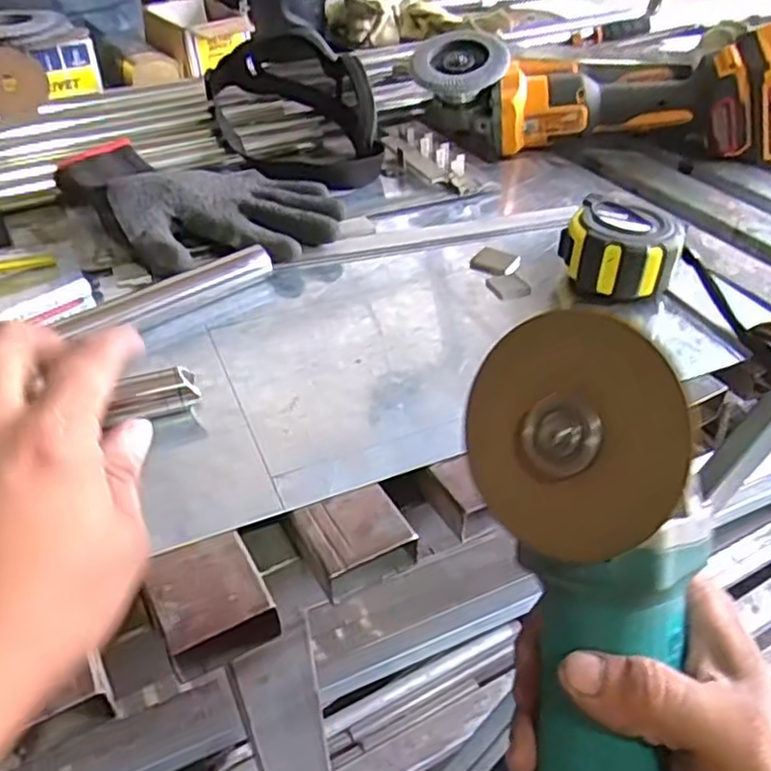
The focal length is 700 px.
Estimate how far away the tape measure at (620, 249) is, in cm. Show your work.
Edge pixels: (557, 249), (682, 249)
Physical size ≈ 9.2 cm
Size in pixels = 682 - 557 = 125 px
Depth = focal length × physical size / size in pixels = 700 × 9.2 / 125 = 51.5 cm
